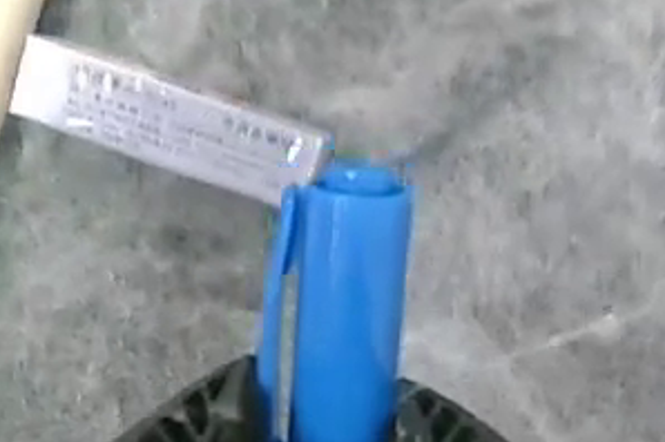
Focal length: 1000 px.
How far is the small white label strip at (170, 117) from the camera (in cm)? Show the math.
Physical size ≈ 1.7 cm
Opposite edges: (154, 166), (181, 88)
Size in pixels = √((181 - 154)² + (166 - 88)²) = 83 px
Depth = focal length × physical size / size in pixels = 1000 × 1.7 / 83 = 20.5 cm
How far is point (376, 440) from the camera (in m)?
0.12
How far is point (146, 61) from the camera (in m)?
0.21
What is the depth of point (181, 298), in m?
0.21
